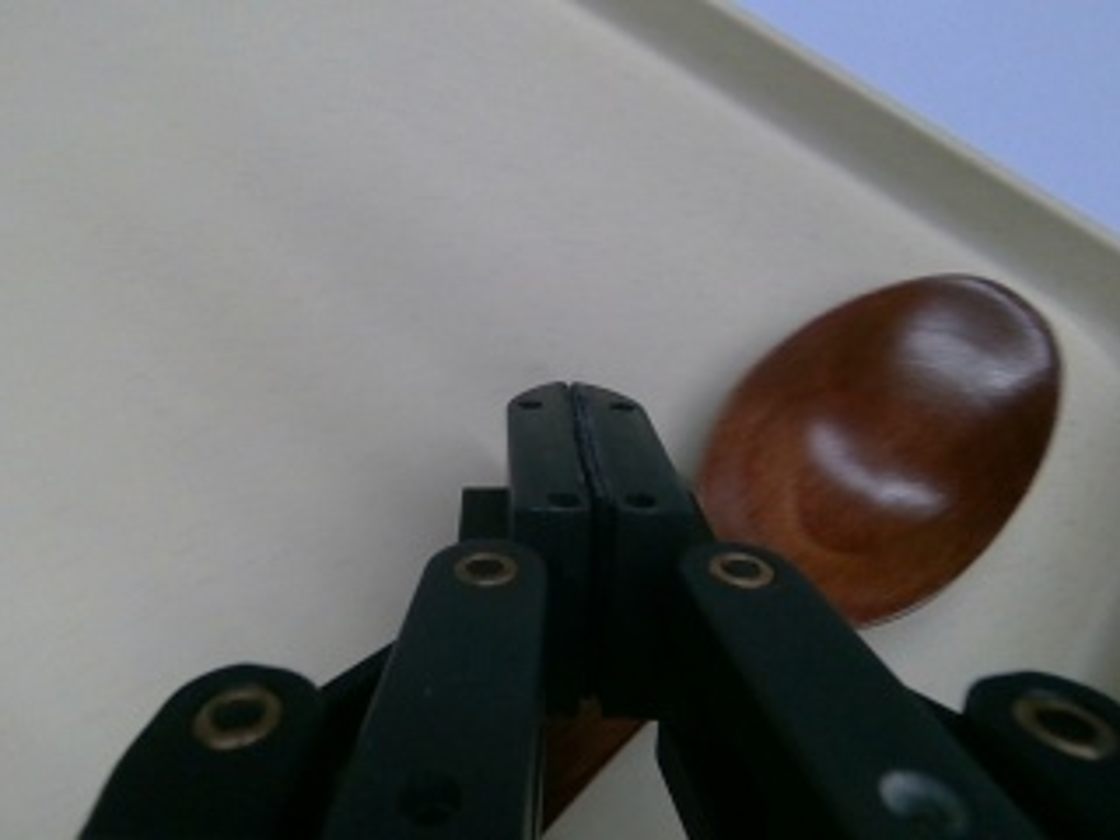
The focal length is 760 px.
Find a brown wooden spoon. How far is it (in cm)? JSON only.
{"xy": [890, 446], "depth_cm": 11.2}
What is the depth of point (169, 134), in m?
0.138
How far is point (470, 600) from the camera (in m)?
0.068
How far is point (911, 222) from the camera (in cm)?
14.3
